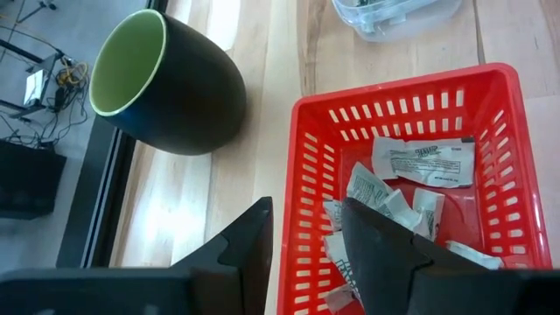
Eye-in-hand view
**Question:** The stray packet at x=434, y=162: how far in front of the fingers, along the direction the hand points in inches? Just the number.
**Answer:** 2.7

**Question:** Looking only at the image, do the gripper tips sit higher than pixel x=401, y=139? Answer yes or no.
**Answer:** no

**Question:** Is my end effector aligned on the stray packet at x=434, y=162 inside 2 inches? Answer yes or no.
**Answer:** no

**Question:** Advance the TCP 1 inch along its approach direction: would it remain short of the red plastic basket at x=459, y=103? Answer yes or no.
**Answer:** yes

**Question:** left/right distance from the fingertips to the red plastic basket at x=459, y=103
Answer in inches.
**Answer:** right by 3.5

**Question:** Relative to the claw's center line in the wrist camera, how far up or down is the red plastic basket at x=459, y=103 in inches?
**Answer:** up by 1.2

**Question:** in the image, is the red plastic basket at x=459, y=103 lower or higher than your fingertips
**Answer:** higher

